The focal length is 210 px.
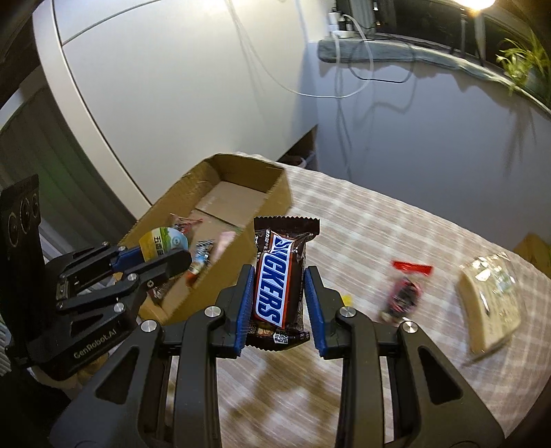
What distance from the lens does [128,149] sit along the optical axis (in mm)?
282

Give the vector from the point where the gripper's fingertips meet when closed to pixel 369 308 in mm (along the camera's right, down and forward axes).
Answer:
(100, 63, 72)

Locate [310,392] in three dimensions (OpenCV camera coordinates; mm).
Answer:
(33, 172, 155)

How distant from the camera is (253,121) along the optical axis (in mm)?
495

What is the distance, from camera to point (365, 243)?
25.3cm

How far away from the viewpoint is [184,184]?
1.105ft

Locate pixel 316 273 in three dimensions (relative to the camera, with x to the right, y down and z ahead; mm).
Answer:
(21, 29, 109)

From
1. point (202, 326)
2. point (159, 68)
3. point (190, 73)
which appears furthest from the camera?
point (190, 73)

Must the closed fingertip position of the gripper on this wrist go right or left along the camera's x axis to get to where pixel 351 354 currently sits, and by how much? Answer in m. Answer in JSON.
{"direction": "right", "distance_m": 0.023}

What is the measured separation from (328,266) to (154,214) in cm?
27.2

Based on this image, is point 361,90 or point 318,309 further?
point 361,90

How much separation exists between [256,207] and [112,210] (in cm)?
36.1

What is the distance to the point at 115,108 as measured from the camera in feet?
0.759

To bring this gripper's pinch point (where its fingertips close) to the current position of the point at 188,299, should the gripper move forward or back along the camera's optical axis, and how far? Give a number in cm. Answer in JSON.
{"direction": "forward", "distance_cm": 5.7}

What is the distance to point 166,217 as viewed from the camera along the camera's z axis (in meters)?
0.319

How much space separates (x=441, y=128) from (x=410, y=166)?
0.191 meters

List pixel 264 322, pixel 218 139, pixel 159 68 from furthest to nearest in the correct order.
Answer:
1. pixel 218 139
2. pixel 159 68
3. pixel 264 322

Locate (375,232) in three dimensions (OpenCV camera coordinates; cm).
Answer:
(13.1, 1.9, 26.0)

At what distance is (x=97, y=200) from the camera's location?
352mm

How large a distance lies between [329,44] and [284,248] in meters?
0.655

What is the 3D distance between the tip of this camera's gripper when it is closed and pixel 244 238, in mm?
113

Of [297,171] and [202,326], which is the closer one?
[202,326]

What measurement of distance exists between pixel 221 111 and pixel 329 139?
487 mm

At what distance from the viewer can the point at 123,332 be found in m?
0.080

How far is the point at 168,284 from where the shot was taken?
254mm

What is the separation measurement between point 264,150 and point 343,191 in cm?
32.4
